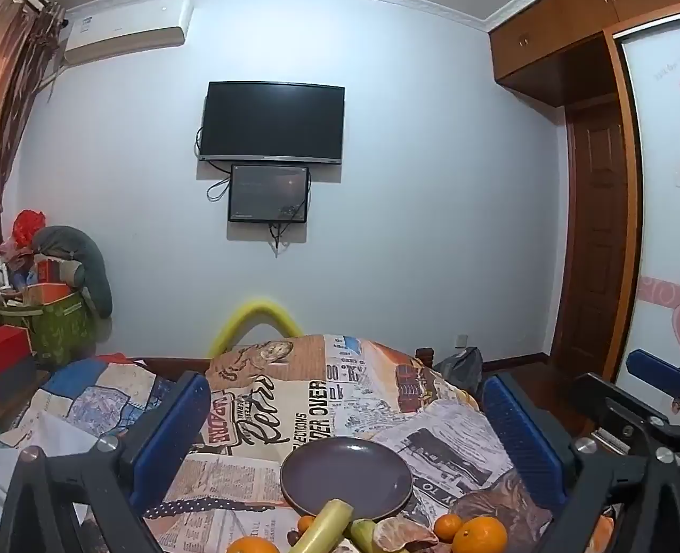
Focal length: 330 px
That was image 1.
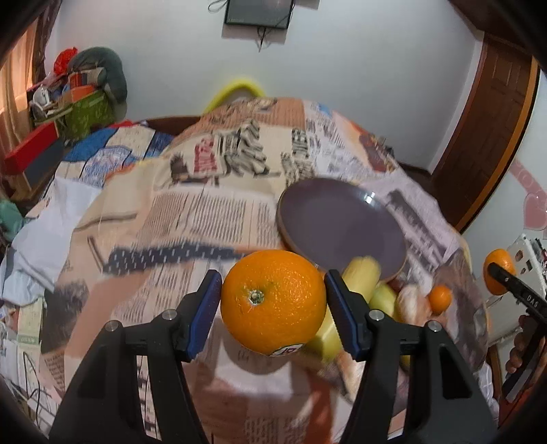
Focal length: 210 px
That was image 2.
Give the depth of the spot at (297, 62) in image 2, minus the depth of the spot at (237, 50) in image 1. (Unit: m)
-0.323 m
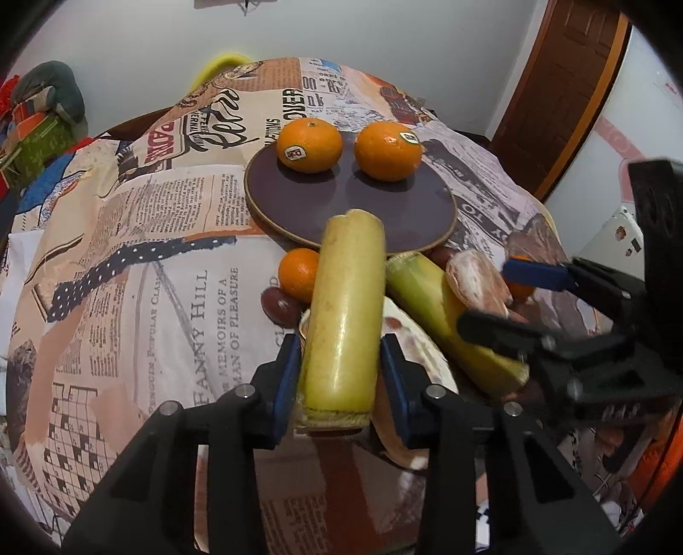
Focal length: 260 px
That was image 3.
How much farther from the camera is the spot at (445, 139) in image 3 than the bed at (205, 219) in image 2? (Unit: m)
0.114 m
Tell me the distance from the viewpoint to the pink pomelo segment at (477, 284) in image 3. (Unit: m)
0.120 m
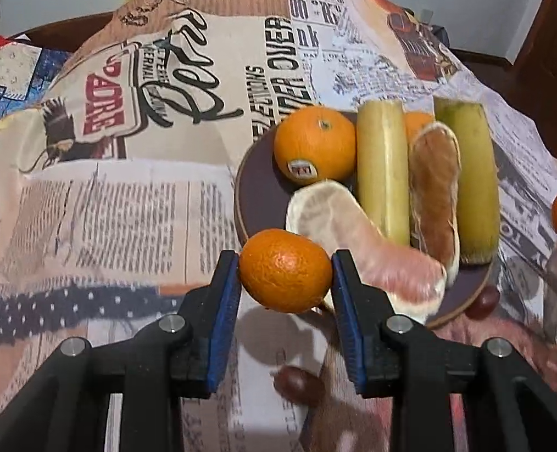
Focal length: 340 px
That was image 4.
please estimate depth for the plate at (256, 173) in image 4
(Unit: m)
0.233 m
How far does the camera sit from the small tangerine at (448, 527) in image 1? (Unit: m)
0.299 m
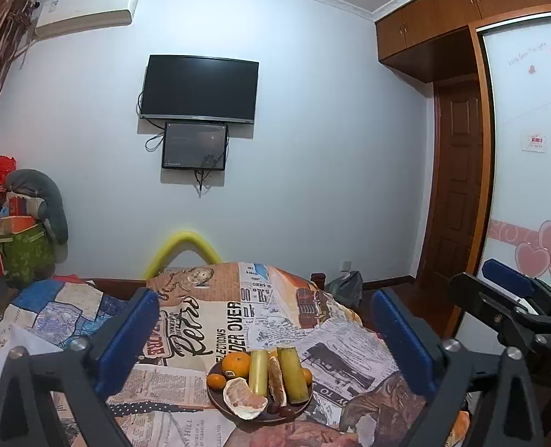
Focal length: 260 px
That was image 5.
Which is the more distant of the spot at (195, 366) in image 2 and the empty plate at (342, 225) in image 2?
The empty plate at (342, 225) in image 2
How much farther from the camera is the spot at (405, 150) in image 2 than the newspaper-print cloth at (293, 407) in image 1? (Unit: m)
1.074 m
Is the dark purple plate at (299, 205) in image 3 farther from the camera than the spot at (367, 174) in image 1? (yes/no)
No
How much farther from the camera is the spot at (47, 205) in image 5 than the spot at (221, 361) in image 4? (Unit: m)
1.082 m
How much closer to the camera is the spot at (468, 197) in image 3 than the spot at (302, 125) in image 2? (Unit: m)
0.293 m
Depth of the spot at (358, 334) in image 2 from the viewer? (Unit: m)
0.066 m
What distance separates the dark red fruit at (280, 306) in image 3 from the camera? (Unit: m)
0.146 m
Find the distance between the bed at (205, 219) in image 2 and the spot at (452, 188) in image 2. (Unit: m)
2.373 m
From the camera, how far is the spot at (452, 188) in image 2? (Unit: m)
1.580 m
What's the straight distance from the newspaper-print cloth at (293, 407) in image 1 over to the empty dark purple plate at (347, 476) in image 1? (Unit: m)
0.276 m
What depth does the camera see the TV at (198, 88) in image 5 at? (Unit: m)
1.405 m
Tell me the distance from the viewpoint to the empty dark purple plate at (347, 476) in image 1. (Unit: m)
0.438 m
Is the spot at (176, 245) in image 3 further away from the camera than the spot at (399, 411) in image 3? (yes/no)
Yes
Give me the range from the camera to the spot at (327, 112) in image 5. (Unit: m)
1.771 m
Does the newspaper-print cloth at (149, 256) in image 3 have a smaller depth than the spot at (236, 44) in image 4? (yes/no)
Yes
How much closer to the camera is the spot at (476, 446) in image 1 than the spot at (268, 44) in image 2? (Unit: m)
0.503 m
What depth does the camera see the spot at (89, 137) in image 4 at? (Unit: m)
0.240 m
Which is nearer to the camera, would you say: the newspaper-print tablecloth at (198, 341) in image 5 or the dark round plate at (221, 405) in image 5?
The dark round plate
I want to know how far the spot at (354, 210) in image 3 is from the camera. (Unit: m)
0.141 m
